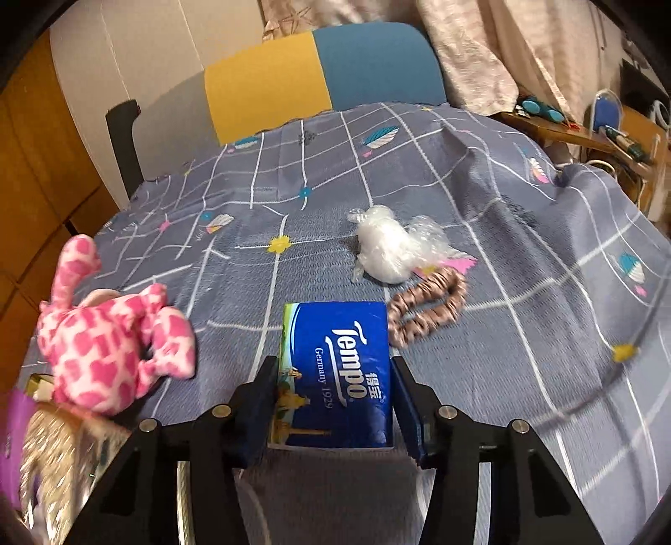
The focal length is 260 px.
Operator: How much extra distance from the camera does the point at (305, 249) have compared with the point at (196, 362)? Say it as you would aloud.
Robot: Eight centimetres.
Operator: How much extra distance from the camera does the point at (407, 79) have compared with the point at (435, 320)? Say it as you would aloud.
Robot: Thirty-eight centimetres.
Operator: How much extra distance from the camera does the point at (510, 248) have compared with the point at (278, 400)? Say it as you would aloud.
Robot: Ten centimetres.
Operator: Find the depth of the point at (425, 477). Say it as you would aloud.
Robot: Eleven centimetres.
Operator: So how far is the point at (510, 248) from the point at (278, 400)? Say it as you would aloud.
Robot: Twenty-three centimetres.
